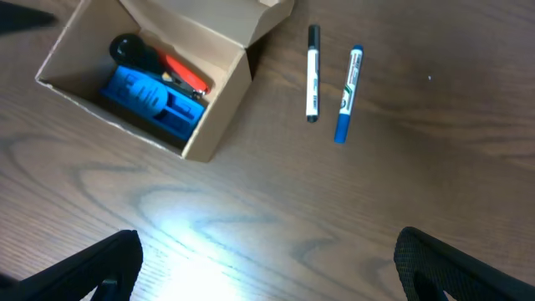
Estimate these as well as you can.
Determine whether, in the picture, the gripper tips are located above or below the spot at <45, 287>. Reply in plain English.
In the picture, the gripper tips are above the spot at <45, 287>.
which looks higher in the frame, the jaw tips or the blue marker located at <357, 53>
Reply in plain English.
In the frame, the blue marker located at <357, 53> appears higher than the jaw tips.
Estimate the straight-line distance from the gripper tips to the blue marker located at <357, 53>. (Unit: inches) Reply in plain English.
The blue marker located at <357, 53> lies roughly 13.8 in from the fingertips.
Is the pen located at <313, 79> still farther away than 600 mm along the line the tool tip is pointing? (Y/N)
N
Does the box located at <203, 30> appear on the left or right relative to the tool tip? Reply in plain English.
Relative to my fingers, the box located at <203, 30> is on my left.
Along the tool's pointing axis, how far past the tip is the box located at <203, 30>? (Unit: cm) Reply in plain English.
The forward distance from the fingertips along the approach axis to the box located at <203, 30> is 25.3 cm.
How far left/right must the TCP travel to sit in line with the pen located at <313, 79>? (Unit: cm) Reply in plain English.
In the left-right direction, the pen located at <313, 79> is displaced from the claw by 6.3 cm to the right.
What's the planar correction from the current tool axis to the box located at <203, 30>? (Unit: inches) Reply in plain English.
In the gripper's frame, pointing the fingers straight at the box located at <203, 30> calls for a shift of 2.7 in to the left and 2.6 in up.
